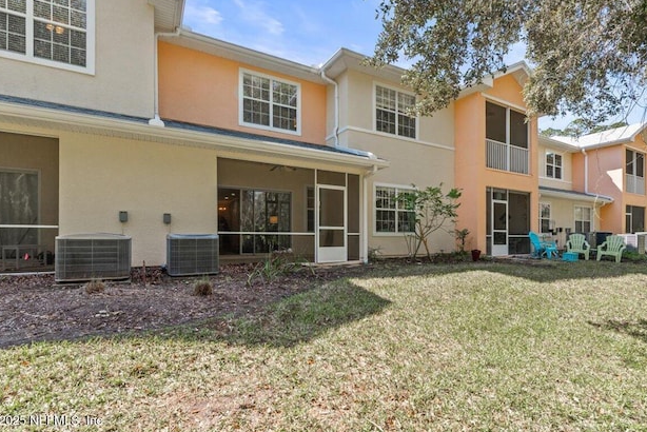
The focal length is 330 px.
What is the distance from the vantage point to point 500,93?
538 inches

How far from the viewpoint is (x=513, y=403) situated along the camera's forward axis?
2844 mm

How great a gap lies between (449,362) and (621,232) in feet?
73.0

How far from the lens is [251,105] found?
11.1 m

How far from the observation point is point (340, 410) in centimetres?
266

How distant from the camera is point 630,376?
3.48m

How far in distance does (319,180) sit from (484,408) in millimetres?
8373

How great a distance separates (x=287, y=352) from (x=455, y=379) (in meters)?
1.74

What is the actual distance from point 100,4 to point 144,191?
4.70 metres

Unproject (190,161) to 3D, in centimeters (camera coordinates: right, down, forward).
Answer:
(-341, -139, 850)

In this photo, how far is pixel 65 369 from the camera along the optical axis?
9.86 feet

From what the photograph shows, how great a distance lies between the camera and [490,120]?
13897 mm

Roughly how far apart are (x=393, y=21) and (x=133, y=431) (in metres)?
7.26

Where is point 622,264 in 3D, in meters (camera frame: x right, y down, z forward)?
(10.53, 1.72, 11.70)

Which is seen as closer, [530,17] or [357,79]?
[530,17]

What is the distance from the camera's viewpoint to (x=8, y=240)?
342 inches

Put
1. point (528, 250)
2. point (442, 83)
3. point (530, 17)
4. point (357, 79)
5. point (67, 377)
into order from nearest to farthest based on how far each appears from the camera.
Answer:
point (67, 377), point (530, 17), point (442, 83), point (357, 79), point (528, 250)

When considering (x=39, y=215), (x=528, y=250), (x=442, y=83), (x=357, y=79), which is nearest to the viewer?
(x=442, y=83)

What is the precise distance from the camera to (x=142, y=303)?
497 cm

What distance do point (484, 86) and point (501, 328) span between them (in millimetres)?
10871

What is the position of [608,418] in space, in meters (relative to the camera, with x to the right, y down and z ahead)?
(2.32, 1.65, 2.70)

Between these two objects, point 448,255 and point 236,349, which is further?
point 448,255

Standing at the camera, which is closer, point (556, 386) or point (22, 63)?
point (556, 386)
